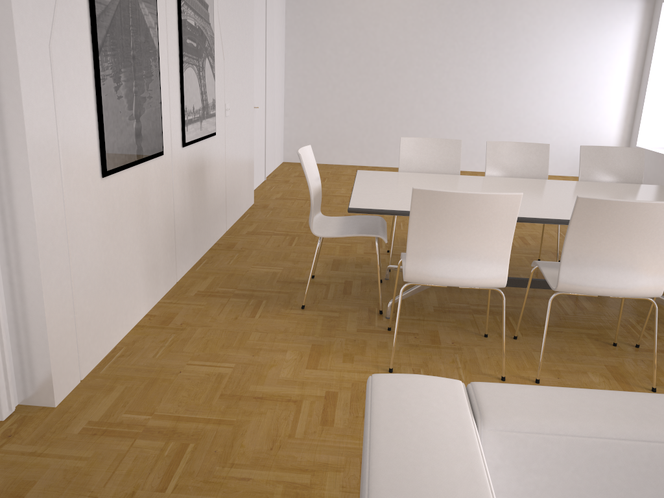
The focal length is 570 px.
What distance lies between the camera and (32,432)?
7.37 feet

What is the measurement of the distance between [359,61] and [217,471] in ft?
24.1

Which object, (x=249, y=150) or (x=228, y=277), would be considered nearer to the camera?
(x=228, y=277)

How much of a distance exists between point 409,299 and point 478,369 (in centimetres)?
93

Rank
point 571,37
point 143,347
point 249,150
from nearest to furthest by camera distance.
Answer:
point 143,347
point 249,150
point 571,37

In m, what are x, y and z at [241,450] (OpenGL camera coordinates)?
(-0.34, -0.81, -2.18)

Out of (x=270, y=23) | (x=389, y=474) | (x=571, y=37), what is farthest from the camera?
(x=571, y=37)

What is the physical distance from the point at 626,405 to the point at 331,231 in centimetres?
255

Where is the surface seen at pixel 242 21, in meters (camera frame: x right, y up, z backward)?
(-0.81, 1.96, -5.23)

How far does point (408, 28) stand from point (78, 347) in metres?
7.11

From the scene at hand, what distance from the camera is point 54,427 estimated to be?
2280 millimetres

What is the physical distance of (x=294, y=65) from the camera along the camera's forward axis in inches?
339

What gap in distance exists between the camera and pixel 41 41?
2.16 m

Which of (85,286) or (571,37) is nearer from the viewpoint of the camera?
(85,286)

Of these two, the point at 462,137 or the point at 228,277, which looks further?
the point at 462,137

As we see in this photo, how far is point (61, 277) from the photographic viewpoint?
2.40 m

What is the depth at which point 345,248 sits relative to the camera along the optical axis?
15.6ft

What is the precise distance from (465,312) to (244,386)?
60.9 inches

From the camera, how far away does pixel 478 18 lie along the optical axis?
8228 mm

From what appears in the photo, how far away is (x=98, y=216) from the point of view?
2693 mm

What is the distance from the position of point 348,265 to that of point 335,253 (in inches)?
11.5

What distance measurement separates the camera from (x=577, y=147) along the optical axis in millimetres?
8599

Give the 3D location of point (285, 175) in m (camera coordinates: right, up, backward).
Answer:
(-0.64, 0.84, -7.88)
